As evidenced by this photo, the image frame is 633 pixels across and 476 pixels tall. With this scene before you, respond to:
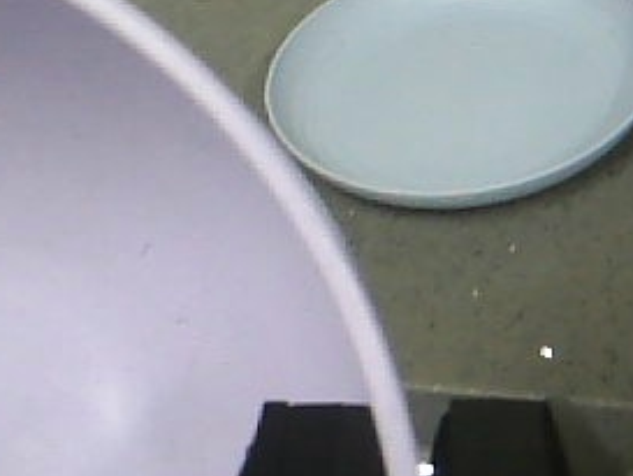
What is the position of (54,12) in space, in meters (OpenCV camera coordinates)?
(-0.030, -0.026, 0.136)

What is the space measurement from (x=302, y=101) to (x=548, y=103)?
141 millimetres

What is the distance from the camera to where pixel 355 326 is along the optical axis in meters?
0.115

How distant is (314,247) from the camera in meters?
0.117

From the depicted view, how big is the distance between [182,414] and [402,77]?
0.508m

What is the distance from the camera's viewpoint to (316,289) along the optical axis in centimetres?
14.4

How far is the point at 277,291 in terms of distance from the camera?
0.150m

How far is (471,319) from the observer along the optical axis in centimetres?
52.8

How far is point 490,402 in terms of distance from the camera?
0.118 m

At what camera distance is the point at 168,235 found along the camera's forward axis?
15.9cm

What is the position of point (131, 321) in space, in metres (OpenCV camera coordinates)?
(-0.027, 0.012, 0.170)

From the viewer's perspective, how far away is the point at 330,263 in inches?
4.61

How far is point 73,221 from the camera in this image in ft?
0.543

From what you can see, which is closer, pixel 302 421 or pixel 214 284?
pixel 302 421

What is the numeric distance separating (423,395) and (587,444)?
1.311 feet

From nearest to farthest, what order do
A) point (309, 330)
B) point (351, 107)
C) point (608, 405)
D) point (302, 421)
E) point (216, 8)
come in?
point (302, 421)
point (309, 330)
point (608, 405)
point (351, 107)
point (216, 8)

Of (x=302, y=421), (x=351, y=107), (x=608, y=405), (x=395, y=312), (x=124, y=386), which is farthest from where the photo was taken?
(x=351, y=107)

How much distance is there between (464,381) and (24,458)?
0.342 metres

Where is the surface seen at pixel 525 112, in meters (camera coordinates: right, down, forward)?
(0.113, -0.068, 0.612)

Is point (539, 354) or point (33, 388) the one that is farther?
point (539, 354)

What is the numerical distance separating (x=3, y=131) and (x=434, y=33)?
0.543m

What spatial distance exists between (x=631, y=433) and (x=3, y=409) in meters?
0.364

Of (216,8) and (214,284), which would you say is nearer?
(214,284)
